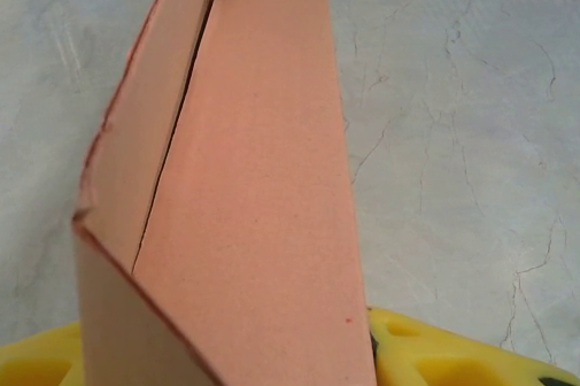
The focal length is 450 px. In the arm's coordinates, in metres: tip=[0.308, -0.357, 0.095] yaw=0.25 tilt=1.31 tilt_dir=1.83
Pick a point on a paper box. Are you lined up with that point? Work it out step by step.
Paper box: at (223, 310)
Going straight down, the gripper lands at: (242, 334)
Offset right in the image ~ -0.001 m
Offset up in the image ~ -0.009 m, after correcting for the viewing angle (in raw pixels, the point is above the landing spot)
Image right, in the arm's axes = (cos(yaw), sin(yaw)) = (cos(0.25), sin(0.25)) = (0.969, 0.247)
Image up, in the arm's axes = (-sin(yaw), cos(yaw)) = (-0.247, 0.969)
Move = offset right * image right + offset up * image up = -0.001 * (0.969, 0.247) + (-0.009) * (-0.247, 0.969) = (0.001, -0.009) m
Target = tip + move = (0.308, -0.357) + (0.001, -0.009) = (0.309, -0.366) m
Distance to move = sqrt(0.001**2 + (-0.009)**2) = 0.009 m
Lined up (within 0.02 m)? 0.009 < 0.02, so yes
